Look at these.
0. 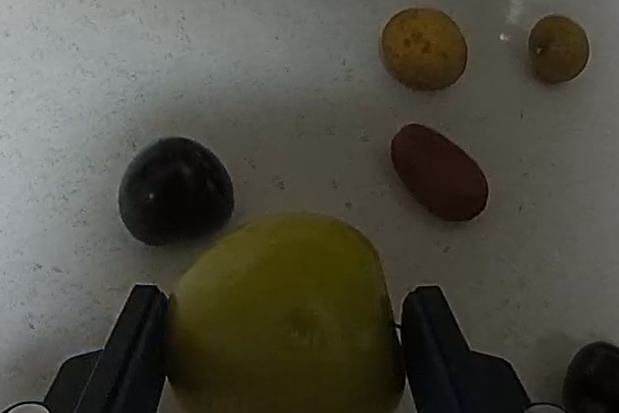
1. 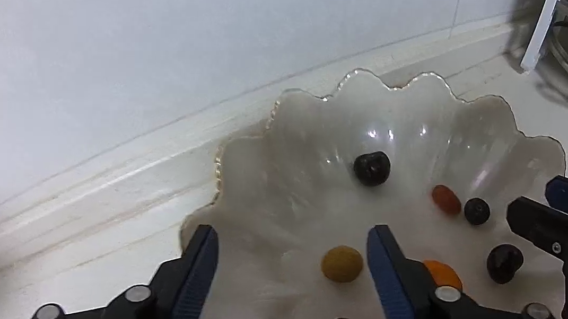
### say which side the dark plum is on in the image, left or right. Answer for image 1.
right

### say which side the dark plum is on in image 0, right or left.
left

